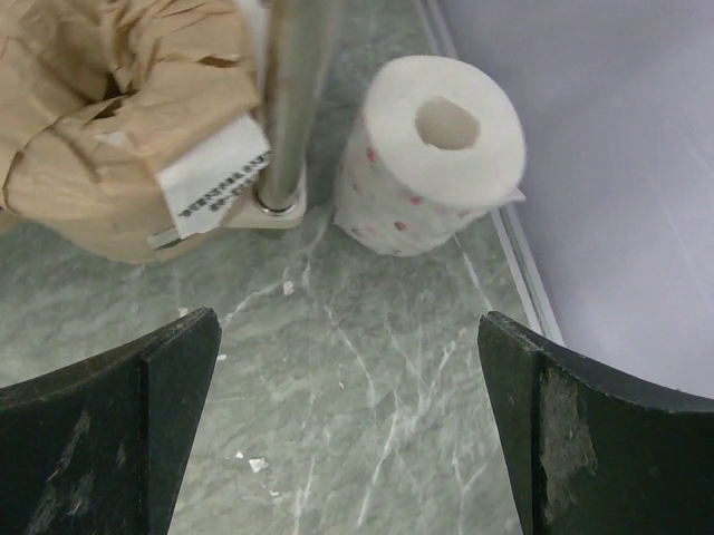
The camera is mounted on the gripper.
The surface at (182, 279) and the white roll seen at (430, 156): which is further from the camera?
the surface at (182, 279)
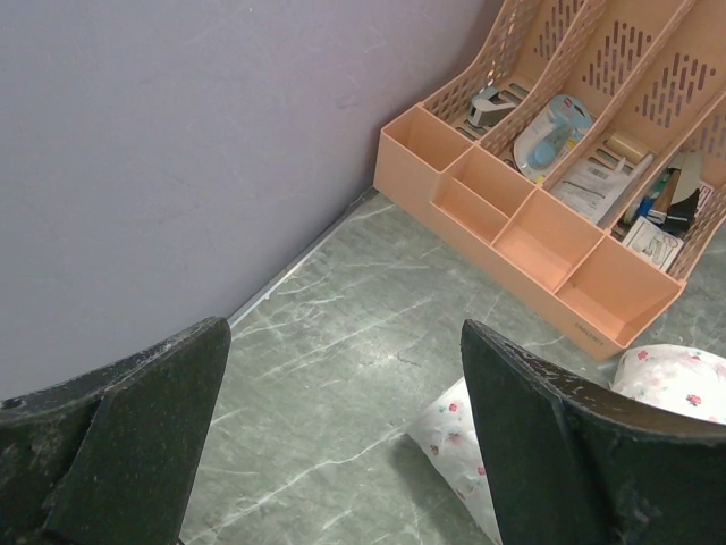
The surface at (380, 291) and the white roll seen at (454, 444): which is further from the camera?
the surface at (380, 291)
